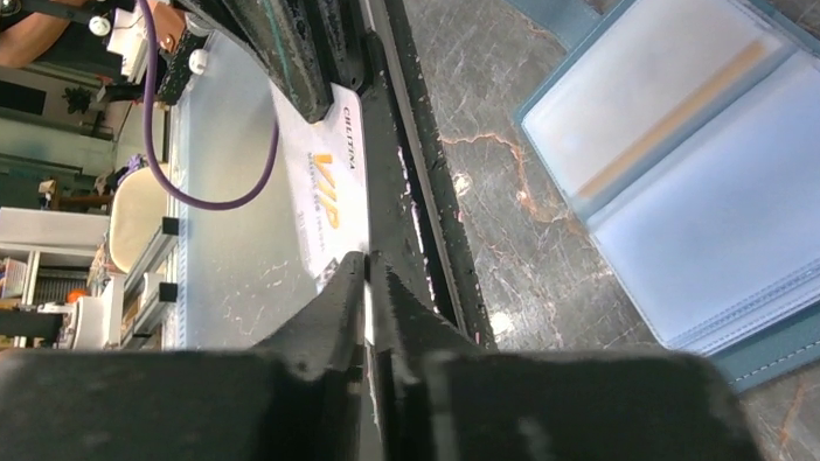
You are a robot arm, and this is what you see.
Question: Is the blue card holder located at [697, 187] beyond where the jaws end up after a 2 cm advance along their pointing direction? (Y/N)
Answer: Y.

